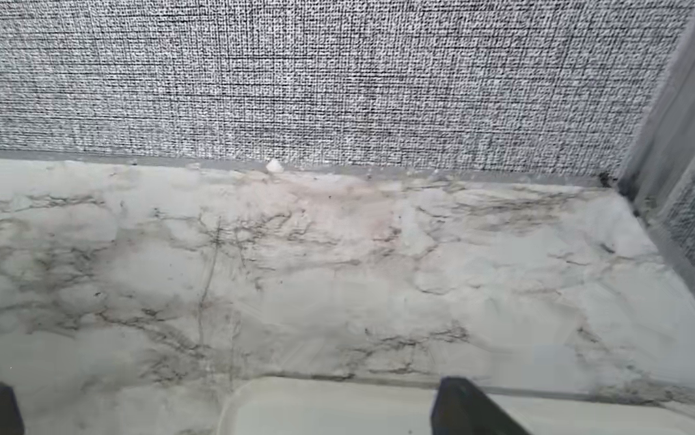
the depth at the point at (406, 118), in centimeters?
49.4
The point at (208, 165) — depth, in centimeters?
51.0
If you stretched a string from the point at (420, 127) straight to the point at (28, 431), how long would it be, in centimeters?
43.7
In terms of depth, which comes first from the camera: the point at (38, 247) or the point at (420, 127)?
point at (38, 247)
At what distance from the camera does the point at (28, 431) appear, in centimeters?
28.1
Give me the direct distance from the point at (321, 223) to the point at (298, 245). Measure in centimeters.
3.8
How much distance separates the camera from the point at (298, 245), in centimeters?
43.3
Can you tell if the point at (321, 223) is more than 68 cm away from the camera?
Nope
